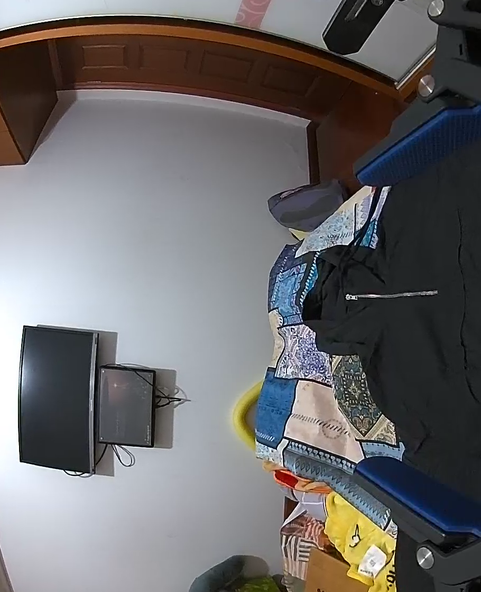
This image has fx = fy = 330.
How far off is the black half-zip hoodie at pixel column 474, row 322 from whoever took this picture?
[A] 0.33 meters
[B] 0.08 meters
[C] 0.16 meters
[A]
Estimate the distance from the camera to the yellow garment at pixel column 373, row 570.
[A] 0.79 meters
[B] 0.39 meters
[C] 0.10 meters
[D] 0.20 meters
[B]
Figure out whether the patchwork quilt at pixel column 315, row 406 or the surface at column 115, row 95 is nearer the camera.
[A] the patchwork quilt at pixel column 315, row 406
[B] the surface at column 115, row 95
[A]
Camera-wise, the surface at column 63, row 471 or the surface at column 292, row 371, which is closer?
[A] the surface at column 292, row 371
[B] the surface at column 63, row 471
[A]
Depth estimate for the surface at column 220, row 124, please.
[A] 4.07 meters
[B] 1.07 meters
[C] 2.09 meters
[C]
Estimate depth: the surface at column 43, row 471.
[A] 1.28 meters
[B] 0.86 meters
[A]
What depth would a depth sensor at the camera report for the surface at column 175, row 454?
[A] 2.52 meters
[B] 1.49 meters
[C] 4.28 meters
[B]
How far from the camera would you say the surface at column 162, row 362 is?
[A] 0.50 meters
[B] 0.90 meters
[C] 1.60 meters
[C]
